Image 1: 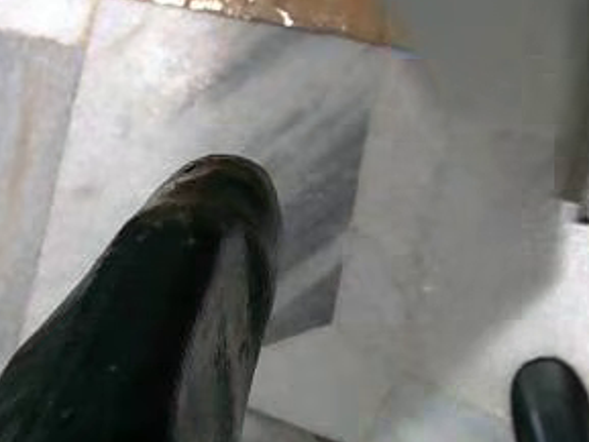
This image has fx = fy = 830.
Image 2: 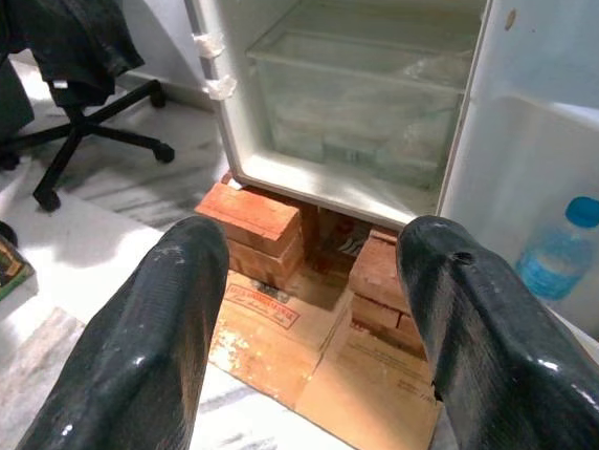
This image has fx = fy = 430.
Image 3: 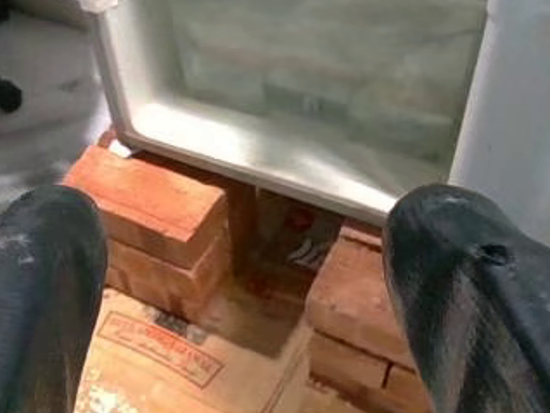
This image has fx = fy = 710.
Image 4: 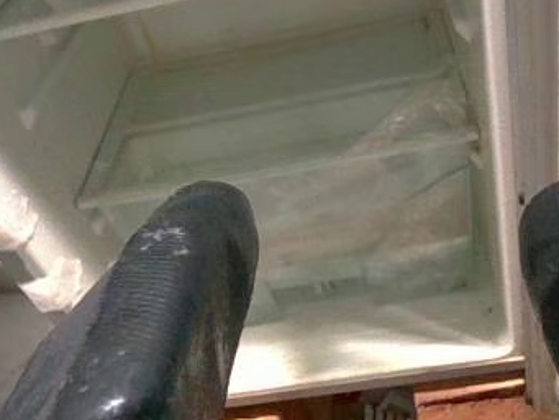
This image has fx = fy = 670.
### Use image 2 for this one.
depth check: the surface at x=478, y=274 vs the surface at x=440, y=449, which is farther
It's the surface at x=440, y=449.

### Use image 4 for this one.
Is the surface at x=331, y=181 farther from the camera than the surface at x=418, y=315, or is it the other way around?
The surface at x=418, y=315 is further.

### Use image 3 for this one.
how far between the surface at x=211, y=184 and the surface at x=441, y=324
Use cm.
Around 77.2 cm.

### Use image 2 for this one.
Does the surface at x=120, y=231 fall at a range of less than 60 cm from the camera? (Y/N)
N

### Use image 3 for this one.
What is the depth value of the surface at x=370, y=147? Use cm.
The depth is 80.7 cm.

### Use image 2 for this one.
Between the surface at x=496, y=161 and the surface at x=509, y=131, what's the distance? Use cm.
Around 4.7 cm, point to point.

